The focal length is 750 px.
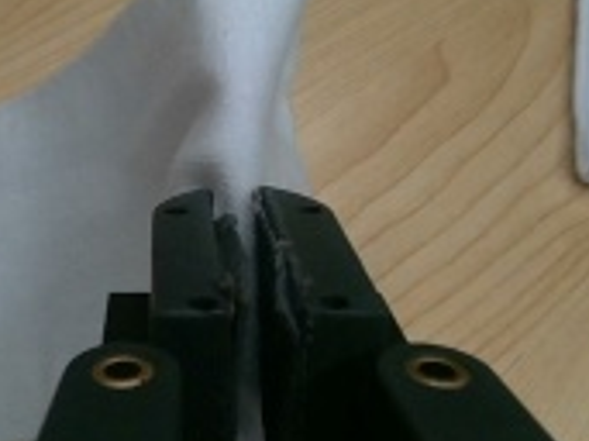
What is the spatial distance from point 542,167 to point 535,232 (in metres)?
0.026

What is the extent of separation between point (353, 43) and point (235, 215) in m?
0.144

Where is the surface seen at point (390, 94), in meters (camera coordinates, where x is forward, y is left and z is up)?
(0.241, -0.029, 0.039)

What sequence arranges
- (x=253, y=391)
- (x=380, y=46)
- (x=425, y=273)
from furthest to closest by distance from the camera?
1. (x=380, y=46)
2. (x=425, y=273)
3. (x=253, y=391)

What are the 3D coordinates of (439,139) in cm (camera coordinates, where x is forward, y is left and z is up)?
(23.6, -4.2, 2.5)

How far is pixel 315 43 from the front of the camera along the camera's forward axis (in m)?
0.244

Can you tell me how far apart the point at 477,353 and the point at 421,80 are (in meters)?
0.092

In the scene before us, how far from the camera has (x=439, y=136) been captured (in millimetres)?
236

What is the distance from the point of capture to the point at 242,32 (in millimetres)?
140

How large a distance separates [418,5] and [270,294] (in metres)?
0.198

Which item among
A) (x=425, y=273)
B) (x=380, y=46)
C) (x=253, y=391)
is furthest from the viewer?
(x=380, y=46)

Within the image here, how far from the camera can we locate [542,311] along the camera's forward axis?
212 mm

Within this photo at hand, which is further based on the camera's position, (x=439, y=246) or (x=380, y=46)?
(x=380, y=46)

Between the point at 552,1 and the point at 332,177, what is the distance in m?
0.130

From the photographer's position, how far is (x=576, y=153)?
245 millimetres

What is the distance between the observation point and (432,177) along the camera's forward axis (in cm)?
22.7

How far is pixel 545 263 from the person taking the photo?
0.727 ft

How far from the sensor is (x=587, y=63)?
0.269m

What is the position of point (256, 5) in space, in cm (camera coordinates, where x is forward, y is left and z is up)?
(14.6, 0.8, 4.2)

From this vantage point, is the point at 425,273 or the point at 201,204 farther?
the point at 425,273

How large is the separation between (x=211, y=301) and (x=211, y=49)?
71 millimetres

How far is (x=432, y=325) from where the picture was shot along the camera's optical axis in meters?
0.199
